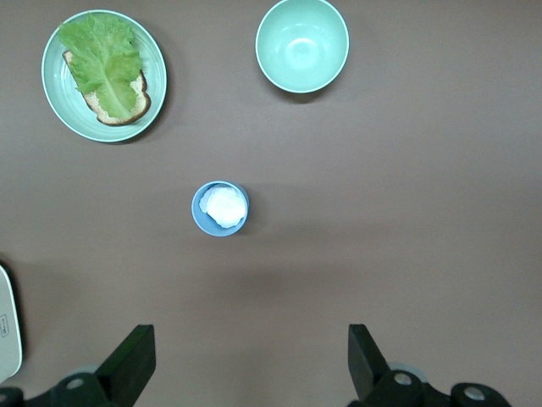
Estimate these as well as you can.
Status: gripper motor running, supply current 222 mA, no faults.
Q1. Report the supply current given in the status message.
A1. 222 mA

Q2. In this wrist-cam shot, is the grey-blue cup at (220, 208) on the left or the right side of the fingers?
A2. Left

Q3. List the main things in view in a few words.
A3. plate with bread and lettuce, empty bowl, small blue cup with white contents, part of a white object, two black gripper fingers

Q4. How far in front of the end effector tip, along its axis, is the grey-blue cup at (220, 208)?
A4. 0.367 m

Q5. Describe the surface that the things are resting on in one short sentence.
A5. They are resting on a plain, smooth grey-brown surface.

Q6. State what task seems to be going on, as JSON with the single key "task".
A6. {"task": "making a sandwich"}

